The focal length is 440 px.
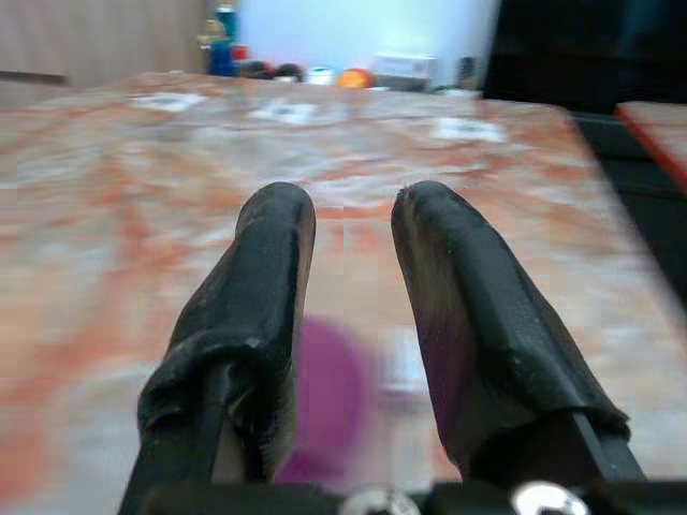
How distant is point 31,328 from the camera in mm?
289

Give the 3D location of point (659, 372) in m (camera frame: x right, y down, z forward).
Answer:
(0.203, 0.077, 0.267)

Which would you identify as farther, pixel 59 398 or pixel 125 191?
pixel 125 191

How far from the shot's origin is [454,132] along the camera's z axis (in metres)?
0.655

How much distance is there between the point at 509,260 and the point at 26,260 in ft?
1.331

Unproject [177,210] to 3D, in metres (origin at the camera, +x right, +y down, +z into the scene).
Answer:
(-0.162, -0.041, 0.428)

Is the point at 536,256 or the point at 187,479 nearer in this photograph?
the point at 187,479

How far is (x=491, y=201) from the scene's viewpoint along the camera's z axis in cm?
45.9

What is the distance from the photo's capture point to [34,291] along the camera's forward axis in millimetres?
323

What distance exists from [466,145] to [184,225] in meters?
0.404

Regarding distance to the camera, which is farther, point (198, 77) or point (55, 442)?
point (198, 77)

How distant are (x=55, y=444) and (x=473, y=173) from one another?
47.3 cm

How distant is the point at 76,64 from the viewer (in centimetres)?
94.7

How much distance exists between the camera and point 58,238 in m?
0.383

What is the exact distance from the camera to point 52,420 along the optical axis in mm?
233

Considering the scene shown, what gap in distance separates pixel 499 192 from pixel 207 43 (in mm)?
1165

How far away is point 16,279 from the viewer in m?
0.333

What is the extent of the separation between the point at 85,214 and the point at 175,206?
0.280ft

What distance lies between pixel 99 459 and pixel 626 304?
0.363m

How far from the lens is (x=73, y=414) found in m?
0.236

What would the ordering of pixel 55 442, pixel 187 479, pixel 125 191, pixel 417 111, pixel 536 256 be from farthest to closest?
pixel 417 111, pixel 125 191, pixel 536 256, pixel 55 442, pixel 187 479

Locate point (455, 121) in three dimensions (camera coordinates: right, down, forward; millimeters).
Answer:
(194, -217, 713)

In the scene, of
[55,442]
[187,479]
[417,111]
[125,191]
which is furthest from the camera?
[417,111]
